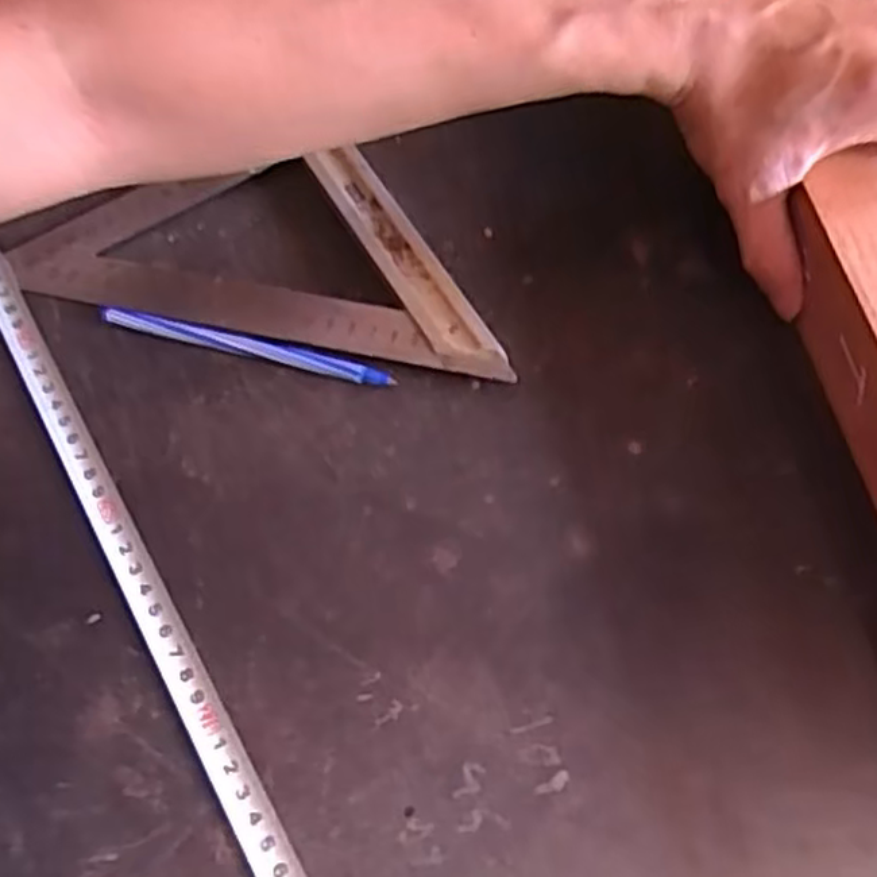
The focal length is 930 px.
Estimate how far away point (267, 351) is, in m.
0.412
